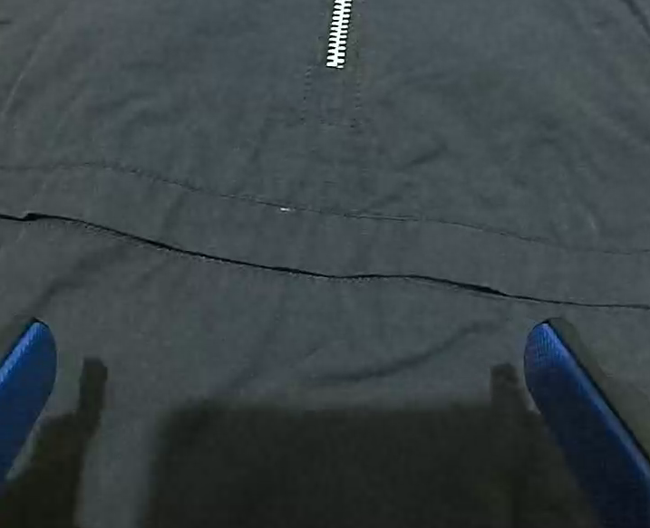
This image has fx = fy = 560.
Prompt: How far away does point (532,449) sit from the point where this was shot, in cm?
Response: 14.0

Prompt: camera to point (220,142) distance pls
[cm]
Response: 16.0

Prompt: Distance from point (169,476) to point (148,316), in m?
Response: 0.043

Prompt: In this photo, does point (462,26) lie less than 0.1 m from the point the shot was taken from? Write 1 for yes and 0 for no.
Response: 0

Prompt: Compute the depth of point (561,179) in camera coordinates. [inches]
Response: 6.6

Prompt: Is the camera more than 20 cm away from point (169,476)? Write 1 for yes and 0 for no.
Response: 0

